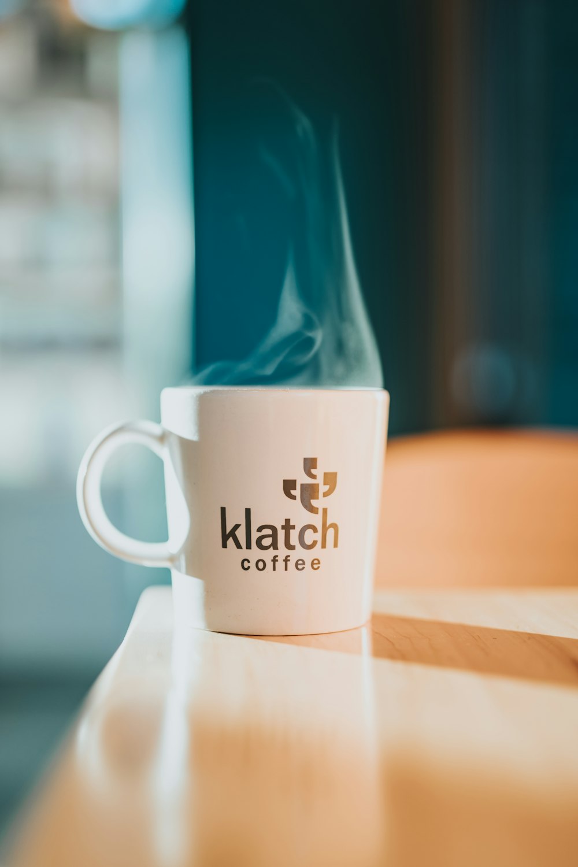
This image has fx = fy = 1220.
> Judging from the image, how far is the mug handle at <95, 497> from the mug rim at <275, 390>?
Between the mug handle at <95, 497> and the mug rim at <275, 390>, the distance is 8.6 centimetres.
> Give me the depth of the mug handle.
The photo places the mug handle at a depth of 48.0 centimetres.
> Need depth of the white ceramic mug from the camera.
In camera coordinates, the white ceramic mug has a depth of 45.1 centimetres.
